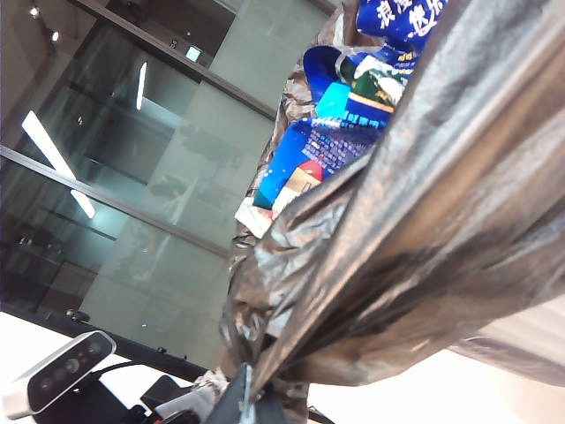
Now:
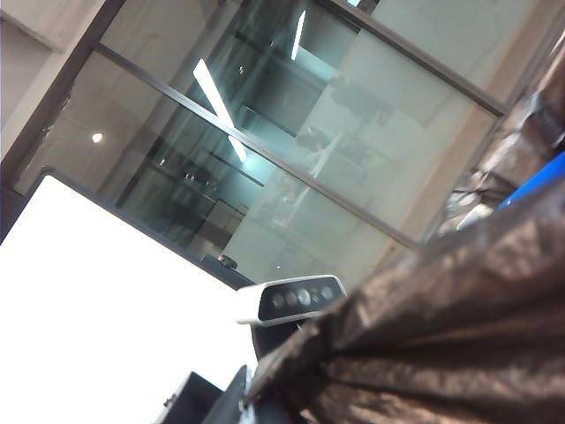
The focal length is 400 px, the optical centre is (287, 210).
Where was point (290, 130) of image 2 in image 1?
[142, 179]
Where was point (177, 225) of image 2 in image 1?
[16, 299]
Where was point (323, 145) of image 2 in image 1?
[180, 192]
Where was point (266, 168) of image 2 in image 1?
[119, 220]
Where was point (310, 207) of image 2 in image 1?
[172, 254]
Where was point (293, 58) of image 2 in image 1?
[138, 108]
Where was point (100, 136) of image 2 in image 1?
out of view
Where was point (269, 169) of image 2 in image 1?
[123, 221]
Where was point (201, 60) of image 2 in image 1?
[31, 112]
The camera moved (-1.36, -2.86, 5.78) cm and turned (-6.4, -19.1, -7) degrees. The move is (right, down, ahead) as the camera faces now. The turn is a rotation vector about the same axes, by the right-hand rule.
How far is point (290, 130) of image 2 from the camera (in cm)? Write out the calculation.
In image 1: (142, 179)
Lens distortion: small
Corrected for the turn = (142, 179) rotated by (6.4, 19.1, 7) degrees = (287, 128)
Parallax in x = 287 - 290 = -3 px, too small to triangulate
Depth by eye ≈ 286.4 cm
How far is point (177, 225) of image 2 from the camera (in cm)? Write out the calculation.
In image 1: (16, 299)
Lens distortion: small
Corrected for the turn = (16, 299) rotated by (6.4, 19.1, 7) degrees = (177, 223)
Parallax in y = 223 - 225 = -2 px, too small to triangulate
Depth by eye ≈ 314.5 cm
